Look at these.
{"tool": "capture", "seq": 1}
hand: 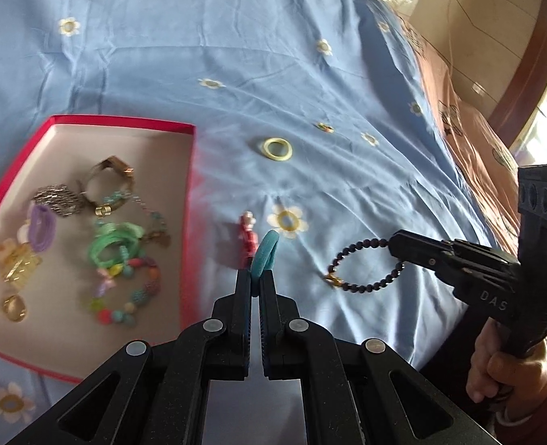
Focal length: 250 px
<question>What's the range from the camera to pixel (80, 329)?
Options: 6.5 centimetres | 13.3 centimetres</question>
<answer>13.3 centimetres</answer>
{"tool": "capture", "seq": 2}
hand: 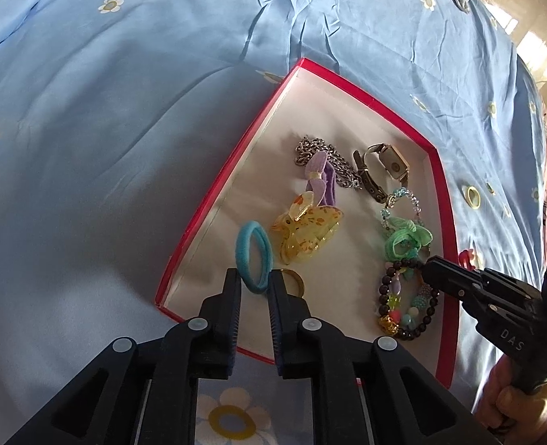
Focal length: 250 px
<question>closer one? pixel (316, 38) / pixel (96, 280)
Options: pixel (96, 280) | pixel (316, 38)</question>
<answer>pixel (96, 280)</answer>
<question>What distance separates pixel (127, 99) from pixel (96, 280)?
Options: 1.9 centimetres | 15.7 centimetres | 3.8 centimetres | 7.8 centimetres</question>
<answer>15.7 centimetres</answer>
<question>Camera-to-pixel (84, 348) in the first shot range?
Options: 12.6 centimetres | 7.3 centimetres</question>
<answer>12.6 centimetres</answer>
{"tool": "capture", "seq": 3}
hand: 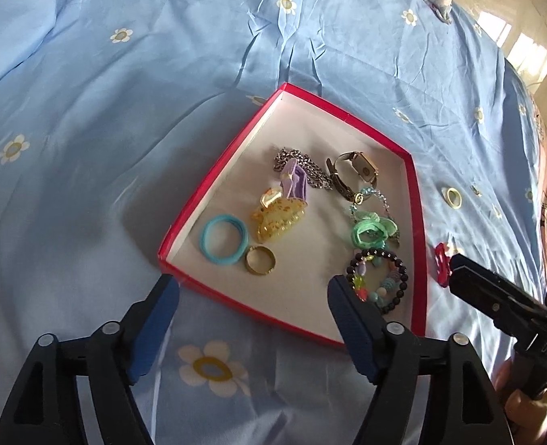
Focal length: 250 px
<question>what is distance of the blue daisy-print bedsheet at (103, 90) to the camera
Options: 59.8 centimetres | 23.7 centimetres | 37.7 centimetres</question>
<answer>23.7 centimetres</answer>
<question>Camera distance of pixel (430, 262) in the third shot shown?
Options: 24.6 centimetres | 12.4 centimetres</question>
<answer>24.6 centimetres</answer>
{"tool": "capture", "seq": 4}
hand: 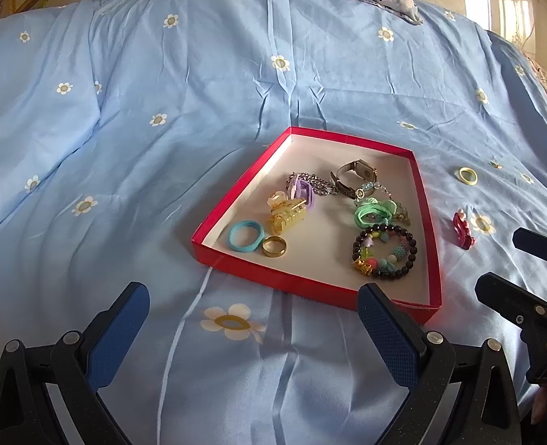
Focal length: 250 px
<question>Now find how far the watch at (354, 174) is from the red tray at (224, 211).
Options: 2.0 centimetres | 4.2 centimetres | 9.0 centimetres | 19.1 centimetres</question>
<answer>19.1 centimetres</answer>
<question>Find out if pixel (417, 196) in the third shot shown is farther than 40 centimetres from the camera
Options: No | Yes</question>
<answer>No</answer>
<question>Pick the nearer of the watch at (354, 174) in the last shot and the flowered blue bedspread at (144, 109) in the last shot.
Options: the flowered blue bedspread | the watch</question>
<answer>the watch</answer>
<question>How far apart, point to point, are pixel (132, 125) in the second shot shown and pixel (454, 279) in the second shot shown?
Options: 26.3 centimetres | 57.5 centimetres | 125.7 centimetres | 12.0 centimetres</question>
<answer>26.3 centimetres</answer>
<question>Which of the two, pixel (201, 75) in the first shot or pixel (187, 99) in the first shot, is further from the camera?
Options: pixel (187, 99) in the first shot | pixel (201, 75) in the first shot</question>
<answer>pixel (201, 75) in the first shot</answer>
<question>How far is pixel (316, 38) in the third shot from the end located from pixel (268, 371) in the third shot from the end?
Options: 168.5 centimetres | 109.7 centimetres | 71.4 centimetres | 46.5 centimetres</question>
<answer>46.5 centimetres</answer>
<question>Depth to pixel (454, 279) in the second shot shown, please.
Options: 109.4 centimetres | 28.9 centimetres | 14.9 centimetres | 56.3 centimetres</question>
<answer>14.9 centimetres</answer>
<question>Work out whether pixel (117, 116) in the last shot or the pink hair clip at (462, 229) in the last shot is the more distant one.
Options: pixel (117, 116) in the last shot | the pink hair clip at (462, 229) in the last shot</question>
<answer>pixel (117, 116) in the last shot</answer>
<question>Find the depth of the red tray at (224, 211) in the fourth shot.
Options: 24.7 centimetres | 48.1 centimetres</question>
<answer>24.7 centimetres</answer>
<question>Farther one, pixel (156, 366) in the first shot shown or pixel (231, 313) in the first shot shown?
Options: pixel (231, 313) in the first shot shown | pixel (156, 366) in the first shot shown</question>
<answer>pixel (231, 313) in the first shot shown</answer>
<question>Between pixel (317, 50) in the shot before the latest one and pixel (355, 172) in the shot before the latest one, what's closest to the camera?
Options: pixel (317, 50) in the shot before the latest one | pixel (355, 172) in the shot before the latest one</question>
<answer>pixel (355, 172) in the shot before the latest one</answer>
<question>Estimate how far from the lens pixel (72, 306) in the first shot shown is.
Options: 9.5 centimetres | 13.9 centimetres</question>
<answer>13.9 centimetres</answer>
